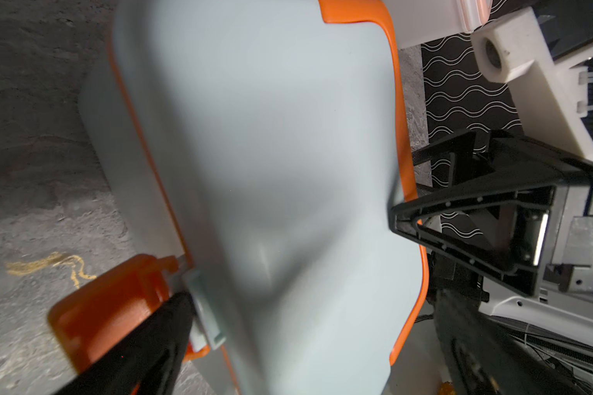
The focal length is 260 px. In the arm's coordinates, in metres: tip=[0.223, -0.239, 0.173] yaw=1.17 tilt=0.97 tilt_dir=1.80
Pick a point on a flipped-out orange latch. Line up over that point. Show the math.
Flipped-out orange latch: pixel (110, 311)
Spot straight below the gripper: (156, 238)
Offset right in the picture: about -0.052 m
Offset up in the picture: about 0.005 m (measured in the arm's xy plane; from this camera angle, the point appears below the landing spot)
Picture right, in the arm's axes = (cos(yaw), sin(yaw)) = (cos(1.17), sin(1.17)) = (0.390, 0.921)
Picture up, in the arm's axes = (-sin(yaw), cos(yaw)) = (-0.921, 0.390)
Move = offset right * picture right + offset up * picture up = -0.052 * (0.390, 0.921) + 0.005 * (-0.921, 0.390) = (-0.025, -0.046) m
Goal = tip + move = (0.223, -0.239) + (-0.025, -0.046) = (0.198, -0.285) m
Length of the move = sqrt((-0.025)^2 + (-0.046)^2) = 0.052 m
Lined up to begin with (within 0.02 m)? 0.052 >= 0.02, so no
